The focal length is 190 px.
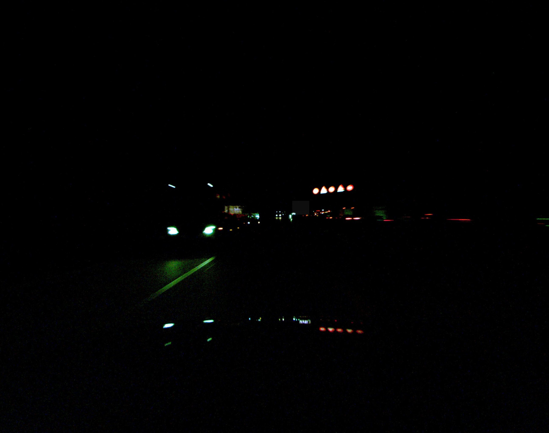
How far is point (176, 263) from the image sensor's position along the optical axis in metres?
7.16

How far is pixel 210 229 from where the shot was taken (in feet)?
31.3

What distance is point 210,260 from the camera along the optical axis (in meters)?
7.47

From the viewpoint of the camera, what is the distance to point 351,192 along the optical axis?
43100mm

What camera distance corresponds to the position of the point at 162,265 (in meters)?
7.02

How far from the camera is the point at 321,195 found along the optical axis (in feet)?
143

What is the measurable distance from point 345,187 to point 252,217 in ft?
93.0

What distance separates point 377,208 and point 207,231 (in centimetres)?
2751

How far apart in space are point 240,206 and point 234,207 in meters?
1.99

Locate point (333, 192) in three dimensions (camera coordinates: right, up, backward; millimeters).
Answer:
(13123, 5841, -43481)

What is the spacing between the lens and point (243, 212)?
656 inches

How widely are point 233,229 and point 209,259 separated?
217 inches

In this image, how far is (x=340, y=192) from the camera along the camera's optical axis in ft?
141

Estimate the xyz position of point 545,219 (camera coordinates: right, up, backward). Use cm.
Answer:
(782, -4, -558)

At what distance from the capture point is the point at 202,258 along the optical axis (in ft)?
26.6

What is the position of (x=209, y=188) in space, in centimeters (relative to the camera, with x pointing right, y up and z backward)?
(-331, 150, -967)
